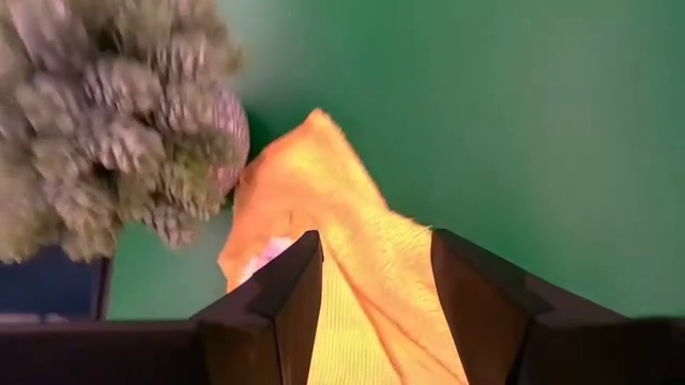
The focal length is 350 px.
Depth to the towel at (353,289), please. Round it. 18 cm
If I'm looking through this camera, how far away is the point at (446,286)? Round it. 9 cm
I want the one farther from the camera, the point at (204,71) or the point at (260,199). the point at (260,199)
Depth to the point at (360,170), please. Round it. 19 cm
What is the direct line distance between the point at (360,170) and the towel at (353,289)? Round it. 6 cm
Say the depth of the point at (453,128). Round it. 19 cm
